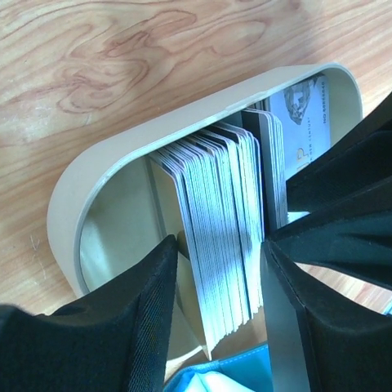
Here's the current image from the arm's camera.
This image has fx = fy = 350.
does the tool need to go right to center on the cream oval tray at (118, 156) no
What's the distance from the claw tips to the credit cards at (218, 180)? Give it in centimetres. The separation between the fingertips and the credit cards at (218, 180) measures 2.8 centimetres.
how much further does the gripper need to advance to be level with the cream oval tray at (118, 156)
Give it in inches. Counting only the direction the gripper points, the cream oval tray at (118, 156) is ahead of the jaw tips by 0.3 inches.
